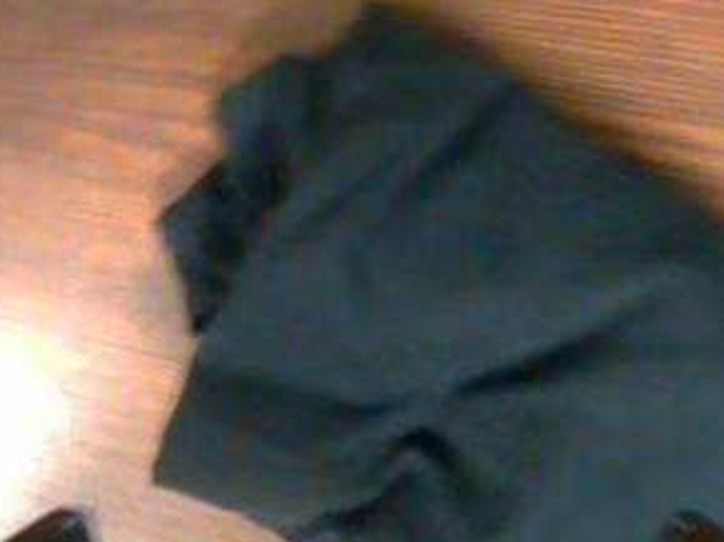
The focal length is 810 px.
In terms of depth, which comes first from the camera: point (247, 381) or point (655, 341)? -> point (655, 341)
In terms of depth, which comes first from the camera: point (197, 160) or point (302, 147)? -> point (302, 147)
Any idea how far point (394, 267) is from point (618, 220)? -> 6.0 centimetres
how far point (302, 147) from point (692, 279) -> 11.2 centimetres
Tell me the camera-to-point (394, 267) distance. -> 22.1 centimetres
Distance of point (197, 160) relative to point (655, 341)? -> 15.8 centimetres
